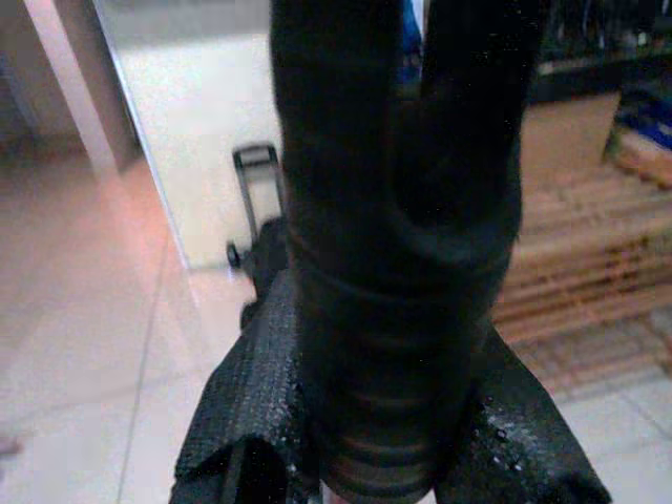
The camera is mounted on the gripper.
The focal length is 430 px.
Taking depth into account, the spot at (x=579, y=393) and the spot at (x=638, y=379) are 157 mm apart.
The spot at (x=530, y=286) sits 916 mm from the camera.
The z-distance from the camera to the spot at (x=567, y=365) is 1039 mm.
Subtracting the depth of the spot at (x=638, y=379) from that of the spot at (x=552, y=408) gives -958 mm.
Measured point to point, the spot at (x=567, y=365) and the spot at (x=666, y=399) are 206 mm apart.
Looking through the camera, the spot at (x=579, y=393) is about 1001 mm away.
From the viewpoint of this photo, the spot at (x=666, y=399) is 966 mm away.
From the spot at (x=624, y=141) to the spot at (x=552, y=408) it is 1269 mm.
